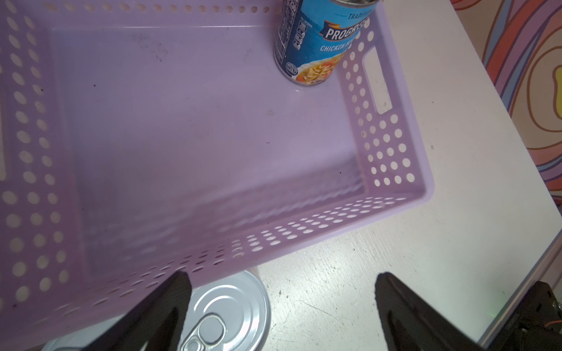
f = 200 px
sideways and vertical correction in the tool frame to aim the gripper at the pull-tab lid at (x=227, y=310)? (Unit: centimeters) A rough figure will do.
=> left: 4 cm / down: 7 cm
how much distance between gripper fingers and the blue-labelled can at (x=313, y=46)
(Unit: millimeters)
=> 195 mm
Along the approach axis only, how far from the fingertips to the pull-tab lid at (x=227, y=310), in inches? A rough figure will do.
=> 1 in
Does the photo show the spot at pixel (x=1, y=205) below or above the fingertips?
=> above
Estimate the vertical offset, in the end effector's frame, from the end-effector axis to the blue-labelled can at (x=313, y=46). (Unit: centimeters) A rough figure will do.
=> up: 10 cm
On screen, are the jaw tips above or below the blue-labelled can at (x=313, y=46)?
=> below
